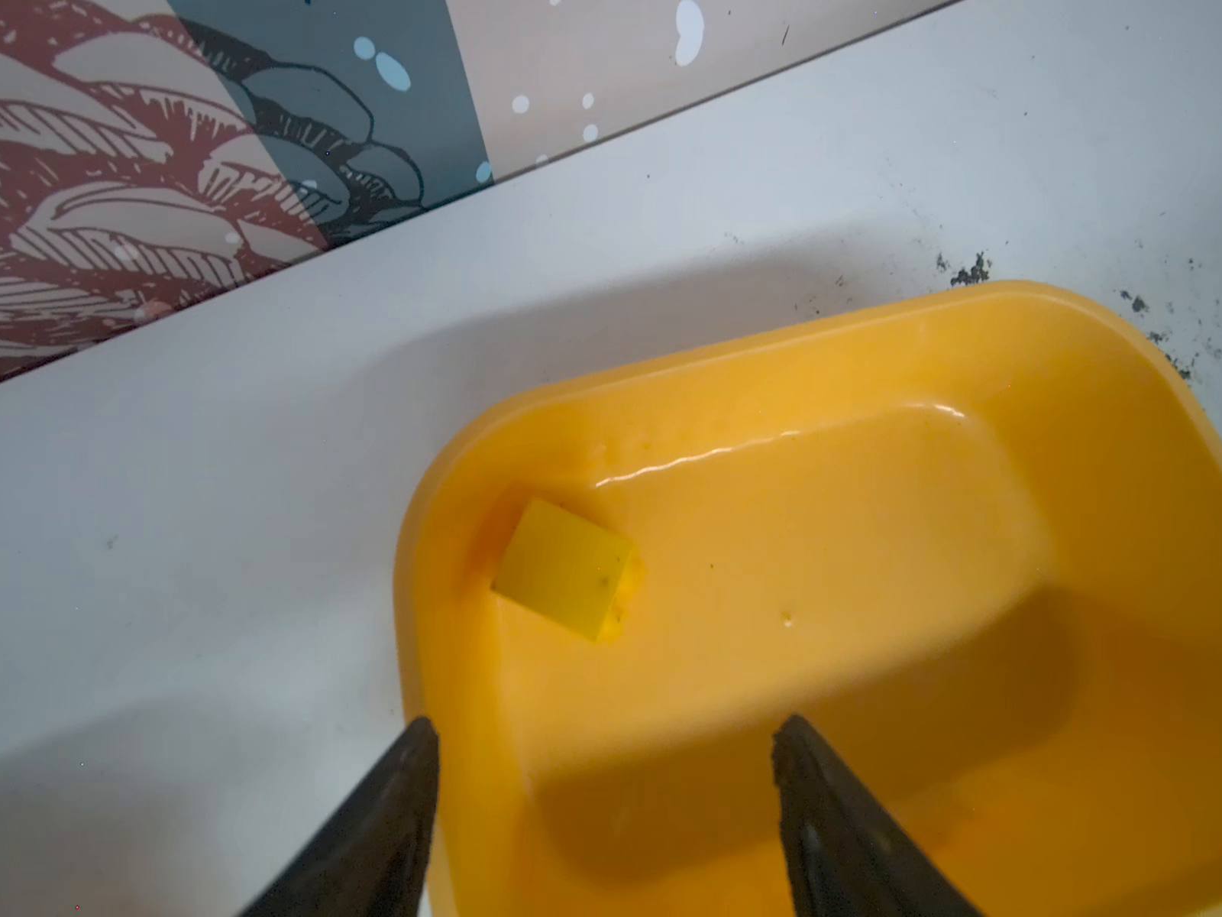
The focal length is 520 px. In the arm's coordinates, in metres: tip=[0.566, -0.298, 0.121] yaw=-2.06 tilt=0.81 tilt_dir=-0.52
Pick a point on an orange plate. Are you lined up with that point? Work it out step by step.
Orange plate: pixel (931, 501)
Going straight down, the gripper lands at: (590, 697)
Offset right in the picture ~ 0.140 m
Offset up in the picture ~ 0.068 m
Picture right, in the arm's axes = (cos(yaw), sin(yaw)) = (cos(-2.06), sin(-2.06)) = (-0.470, -0.883)
Picture up, in the arm's axes = (-sin(yaw), cos(yaw)) = (0.883, -0.470)
Move = offset right * picture right + offset up * picture up = 0.140 * (-0.470, -0.883) + 0.068 * (0.883, -0.470) = (-0.006, -0.156) m
Goal = tip + move = (0.566, -0.298) + (-0.006, -0.156) = (0.560, -0.454) m
Length of the move = sqrt((-0.006)**2 + (-0.156)**2) = 0.156 m
Lined up (within 0.02 m)? 0.156 >= 0.02, so no
